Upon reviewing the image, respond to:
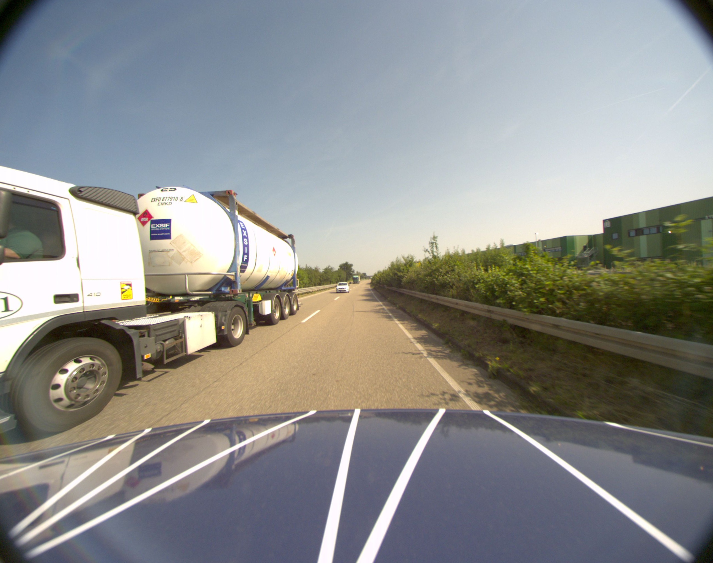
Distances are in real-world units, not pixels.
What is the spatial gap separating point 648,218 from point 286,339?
80528 millimetres

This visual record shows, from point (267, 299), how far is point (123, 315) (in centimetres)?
585

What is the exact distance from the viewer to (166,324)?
499cm

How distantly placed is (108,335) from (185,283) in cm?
260

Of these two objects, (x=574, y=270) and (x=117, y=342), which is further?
(x=574, y=270)

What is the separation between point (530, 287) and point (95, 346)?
24.5ft

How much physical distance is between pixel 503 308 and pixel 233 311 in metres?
5.94

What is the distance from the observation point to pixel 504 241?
120 feet

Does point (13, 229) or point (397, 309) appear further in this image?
point (397, 309)

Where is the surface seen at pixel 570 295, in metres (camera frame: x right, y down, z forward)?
(3.48, 0.18, 4.10)

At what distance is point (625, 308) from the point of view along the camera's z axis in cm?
308

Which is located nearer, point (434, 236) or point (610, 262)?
point (610, 262)

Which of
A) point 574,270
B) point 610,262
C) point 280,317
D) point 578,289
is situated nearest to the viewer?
point 610,262

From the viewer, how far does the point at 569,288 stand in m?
4.45

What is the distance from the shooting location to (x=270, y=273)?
9.06 metres

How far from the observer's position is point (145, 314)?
12.3ft

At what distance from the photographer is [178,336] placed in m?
4.55

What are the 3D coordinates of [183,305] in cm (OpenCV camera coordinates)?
(-396, 47, 569)

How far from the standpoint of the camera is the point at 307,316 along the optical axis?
41.4 feet

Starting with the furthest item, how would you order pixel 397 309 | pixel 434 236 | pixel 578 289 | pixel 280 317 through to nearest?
pixel 397 309 > pixel 434 236 > pixel 280 317 > pixel 578 289

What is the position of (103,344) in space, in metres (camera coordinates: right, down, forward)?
(-3.51, 0.83, 3.46)

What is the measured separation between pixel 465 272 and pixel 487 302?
3.74m

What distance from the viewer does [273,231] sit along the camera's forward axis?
1050 cm
